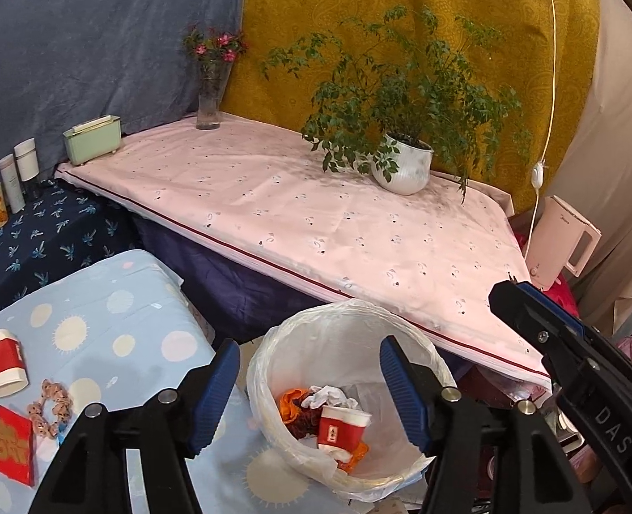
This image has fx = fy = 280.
[request] Which one is closer up, the pink-covered table seen at (307, 220) or the blue dotted cloth seen at (129, 336)?
[reply] It's the blue dotted cloth.
[request] Compute the depth of the spot at (242, 273) in camera coordinates. In cm, please.
[reply] Looks like 67.4 cm.
[request] Give me the range from the camera to the spot at (269, 271). In cm, please.
[reply] It's roughly 41.4 cm from the lens.
[request] How much distance separates the camera from the red paper cup seen at (341, 428)? In cm, please.
[reply] Roughly 35.8 cm.
[request] I need to know which is nearer the camera, the potted plant seen at (404, 164) or the flower vase seen at (209, 99).
[reply] The potted plant, by the look of it.
[request] Tell me the distance between the camera and the green box seen at (93, 139). In cm, please.
[reply] The green box seen at (93, 139) sits about 56.2 cm away.
